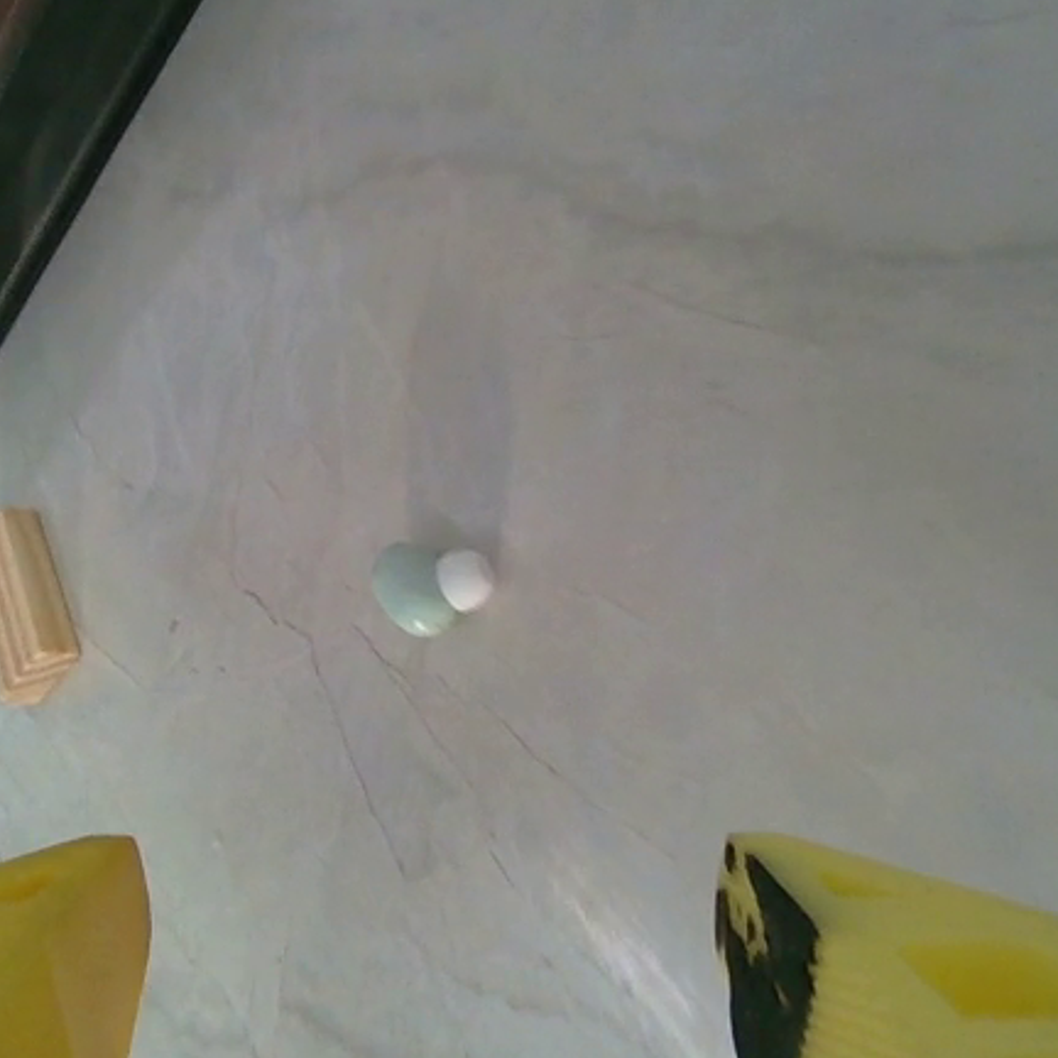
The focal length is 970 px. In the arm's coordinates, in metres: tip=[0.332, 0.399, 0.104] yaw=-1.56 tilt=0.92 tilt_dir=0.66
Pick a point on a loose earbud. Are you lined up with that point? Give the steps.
Loose earbud: pixel (427, 589)
Where the gripper would land if lowered straight down: (757, 822)
Error right in the image ≈ -0.061 m
Error up in the image ≈ 0.045 m
Image right, in the arm's axes = (cos(yaw), sin(yaw)) = (cos(-1.56), sin(-1.56)) = (0.011, -1.000)
Image up, in the arm's axes = (-sin(yaw), cos(yaw)) = (1.000, 0.011)
Move = error right × image right + error up × image up = -0.061 × (0.011, -1.000) + 0.045 × (1.000, 0.011) = (0.044, 0.061) m
New position = tip + move = (0.332, 0.399) + (0.044, 0.061) = (0.376, 0.460) m
Distance to move = √(0.044² + 0.061²) = 0.075 m
Lined up (within 0.02 m)? 0.075 ≥ 0.02, so no
